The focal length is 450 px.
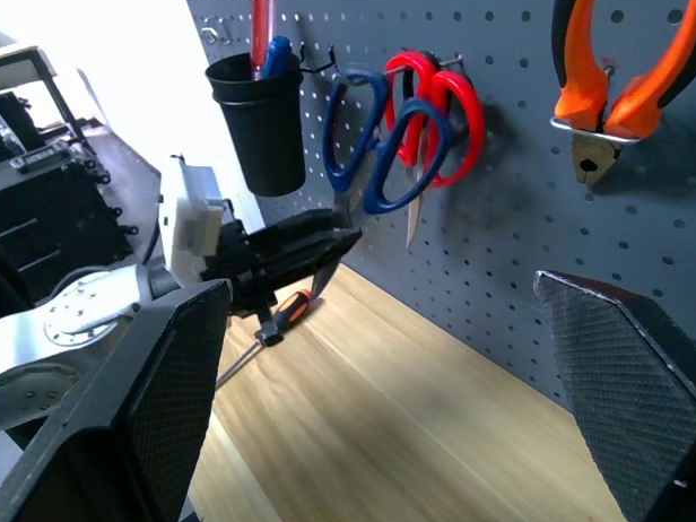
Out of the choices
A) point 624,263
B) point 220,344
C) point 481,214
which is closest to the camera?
point 220,344

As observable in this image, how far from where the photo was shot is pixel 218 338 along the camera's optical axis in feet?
0.308

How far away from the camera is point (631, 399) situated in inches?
2.85

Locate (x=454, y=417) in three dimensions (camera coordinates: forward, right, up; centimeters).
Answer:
(39.7, 9.5, -14.0)

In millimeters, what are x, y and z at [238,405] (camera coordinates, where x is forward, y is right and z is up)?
(462, -114, -151)

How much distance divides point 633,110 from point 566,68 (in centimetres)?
3.3

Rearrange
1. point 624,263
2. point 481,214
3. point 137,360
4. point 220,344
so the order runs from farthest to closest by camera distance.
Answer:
point 481,214 > point 624,263 > point 220,344 > point 137,360

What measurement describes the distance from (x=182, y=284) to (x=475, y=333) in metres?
0.298

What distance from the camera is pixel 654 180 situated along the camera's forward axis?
234 millimetres

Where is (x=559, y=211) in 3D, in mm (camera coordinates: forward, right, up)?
(292, 139, 32)

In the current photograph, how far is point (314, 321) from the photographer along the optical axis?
0.537 m

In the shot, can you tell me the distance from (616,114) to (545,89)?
73mm

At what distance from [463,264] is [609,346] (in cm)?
33.9

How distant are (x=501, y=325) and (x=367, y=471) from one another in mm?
176

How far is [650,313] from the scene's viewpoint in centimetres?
7.5

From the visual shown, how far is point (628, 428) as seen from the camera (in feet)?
0.239

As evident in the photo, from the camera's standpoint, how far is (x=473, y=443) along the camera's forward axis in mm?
374

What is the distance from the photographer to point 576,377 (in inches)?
3.52

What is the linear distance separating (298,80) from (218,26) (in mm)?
252

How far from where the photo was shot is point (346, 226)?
304mm

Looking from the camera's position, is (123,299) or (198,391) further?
(123,299)

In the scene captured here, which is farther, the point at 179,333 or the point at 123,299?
the point at 123,299

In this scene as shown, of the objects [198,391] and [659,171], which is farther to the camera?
[659,171]
